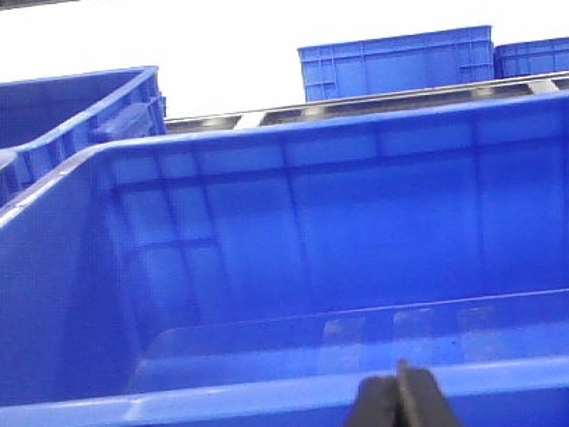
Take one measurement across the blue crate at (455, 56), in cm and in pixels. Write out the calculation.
Physical span ≈ 42.9 cm
Opposite edges: (303, 75), (491, 52)
Span in pixels = √((491 - 303)² + (75 - 52)²) = 189 px
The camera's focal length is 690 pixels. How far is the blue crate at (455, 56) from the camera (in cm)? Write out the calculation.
Depth = focal length · physical span / span in pixels = 690 · 42.9 / 189 = 156.6 cm
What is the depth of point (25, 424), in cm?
21.5
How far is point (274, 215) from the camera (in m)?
0.521
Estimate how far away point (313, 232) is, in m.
0.527
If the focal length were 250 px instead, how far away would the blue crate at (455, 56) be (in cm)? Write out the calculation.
Depth = focal length · physical span / span in pixels = 250 · 42.9 / 189 = 56.7 cm
